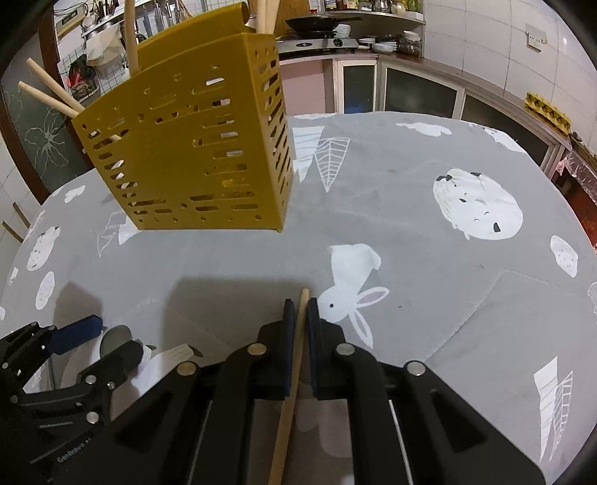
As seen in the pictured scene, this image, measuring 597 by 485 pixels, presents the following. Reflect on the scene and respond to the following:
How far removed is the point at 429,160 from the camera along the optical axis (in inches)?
7.85

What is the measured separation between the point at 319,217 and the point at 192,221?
100 mm

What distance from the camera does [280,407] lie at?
95 millimetres

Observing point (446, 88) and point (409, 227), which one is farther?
point (446, 88)

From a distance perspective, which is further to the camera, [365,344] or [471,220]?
[471,220]

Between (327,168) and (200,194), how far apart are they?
11.4 centimetres

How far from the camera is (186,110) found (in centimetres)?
9.7

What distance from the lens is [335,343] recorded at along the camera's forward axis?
87mm

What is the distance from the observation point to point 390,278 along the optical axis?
0.132 meters

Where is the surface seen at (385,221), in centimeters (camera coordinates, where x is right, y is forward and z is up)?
(6.3, 15.8, 1.7)

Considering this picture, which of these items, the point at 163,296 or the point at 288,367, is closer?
the point at 288,367

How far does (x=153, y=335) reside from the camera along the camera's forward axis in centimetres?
12.2

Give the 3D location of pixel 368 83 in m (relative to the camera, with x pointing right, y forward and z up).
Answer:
(0.400, 1.053, 0.940)

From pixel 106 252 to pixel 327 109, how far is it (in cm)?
128.4

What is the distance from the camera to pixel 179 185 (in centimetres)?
14.1

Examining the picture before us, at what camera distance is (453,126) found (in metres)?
0.250

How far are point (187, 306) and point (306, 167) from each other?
0.155 meters

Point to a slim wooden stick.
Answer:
(294,358)
